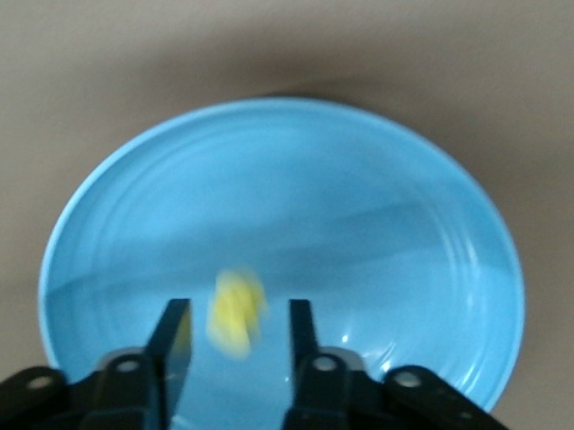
Input: Width of the blurred yellow letter located at column 238, row 313 please. Give it in centimetres.
Output: About 2.2 centimeters.
Input: what is distance of the blurred yellow letter located at column 238, row 313 to the camera
Give it in centimetres.
Output: About 20.8 centimeters.
Input: If you stretched a string from the blue plate located at column 362, row 202 straight to the blurred yellow letter located at column 238, row 313, how long would it be, in centimetres?
Output: About 7.4 centimeters.
Input: camera to the blue plate located at column 362, row 202 distance pls
Give it in centimetres.
Output: About 19.4 centimeters.
